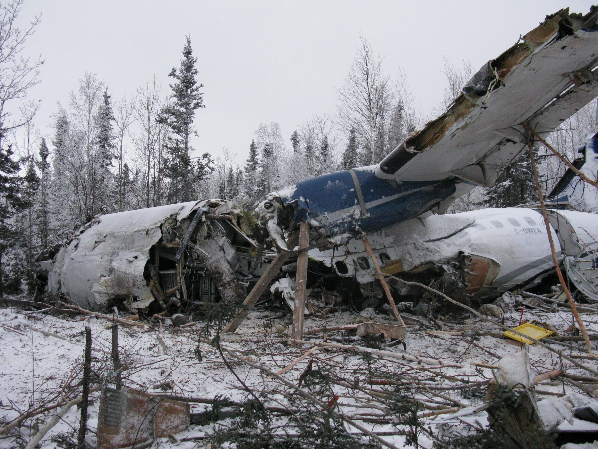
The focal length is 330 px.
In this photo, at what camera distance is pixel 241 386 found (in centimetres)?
311

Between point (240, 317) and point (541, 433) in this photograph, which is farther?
point (240, 317)

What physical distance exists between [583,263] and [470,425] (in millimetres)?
6460

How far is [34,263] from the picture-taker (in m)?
10.9

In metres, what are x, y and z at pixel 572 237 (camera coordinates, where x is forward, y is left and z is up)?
(6.82, -5.59, -0.27)

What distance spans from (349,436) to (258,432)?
2.06ft

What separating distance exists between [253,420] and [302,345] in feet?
7.07

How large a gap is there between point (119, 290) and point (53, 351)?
2625mm

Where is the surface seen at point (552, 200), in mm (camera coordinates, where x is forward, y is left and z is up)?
(8915, -6783, 632)

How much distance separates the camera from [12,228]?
1719 centimetres

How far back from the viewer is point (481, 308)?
6269 millimetres

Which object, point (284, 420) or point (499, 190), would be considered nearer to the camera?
point (284, 420)

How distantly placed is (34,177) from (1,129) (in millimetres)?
2231

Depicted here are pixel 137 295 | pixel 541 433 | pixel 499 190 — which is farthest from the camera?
pixel 499 190

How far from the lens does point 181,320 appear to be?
6.06 metres

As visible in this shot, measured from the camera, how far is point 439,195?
19.2ft

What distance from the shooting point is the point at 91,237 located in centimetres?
763

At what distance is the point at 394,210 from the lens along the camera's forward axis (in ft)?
18.5

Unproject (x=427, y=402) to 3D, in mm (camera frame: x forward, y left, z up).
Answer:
(2780, -1069, -1484)

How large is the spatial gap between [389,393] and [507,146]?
177 inches

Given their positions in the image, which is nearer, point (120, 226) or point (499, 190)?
point (120, 226)

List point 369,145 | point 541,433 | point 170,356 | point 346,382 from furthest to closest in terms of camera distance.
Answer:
1. point 369,145
2. point 170,356
3. point 346,382
4. point 541,433

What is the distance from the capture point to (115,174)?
1024 inches
